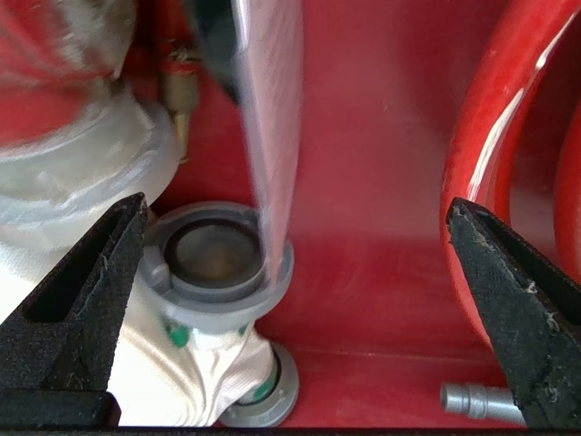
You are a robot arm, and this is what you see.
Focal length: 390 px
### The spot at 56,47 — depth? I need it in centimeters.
Depth: 12.0 centimeters.

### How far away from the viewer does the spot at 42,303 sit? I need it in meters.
0.077 meters or so.

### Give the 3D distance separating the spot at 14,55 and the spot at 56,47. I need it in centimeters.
About 1.2 centimeters, straight-line.

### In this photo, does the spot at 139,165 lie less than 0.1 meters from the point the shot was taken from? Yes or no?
no

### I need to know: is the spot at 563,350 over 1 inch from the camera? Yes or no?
yes

